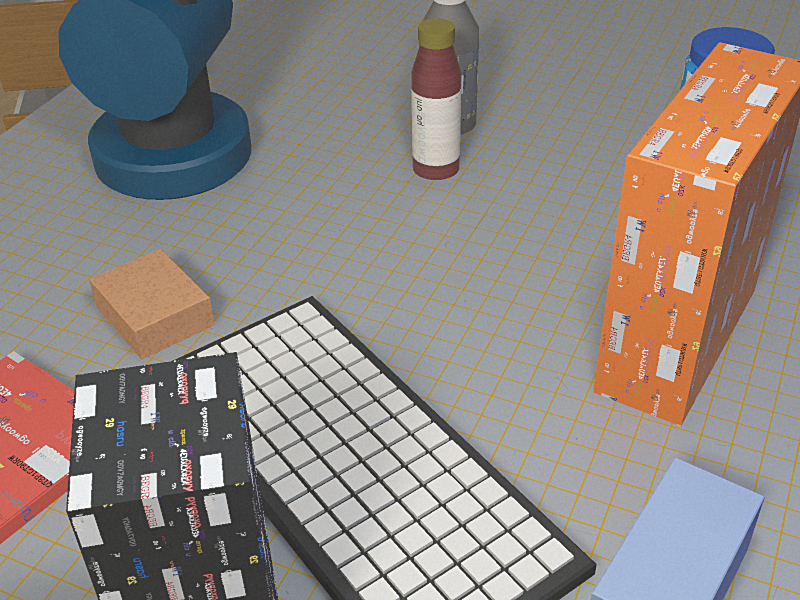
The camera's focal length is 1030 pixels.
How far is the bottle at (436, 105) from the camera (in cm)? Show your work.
True size ≈ 14.0 cm
Edges: (436, 18), (436, 179)
Size in pixels = 179 - 18 = 161 px
Distance = focal length × true size / size in pixels = 1030 × 14.0 / 161 = 89.6 cm
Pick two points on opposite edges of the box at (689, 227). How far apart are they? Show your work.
True size ≈ 24.9 cm
Edges: (641, 410), (737, 46)
Size in pixels = √((737 - 641)² + (410 - 46)²) = 376 px
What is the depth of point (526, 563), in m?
0.58
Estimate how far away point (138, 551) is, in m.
0.41
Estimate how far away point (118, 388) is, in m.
0.44
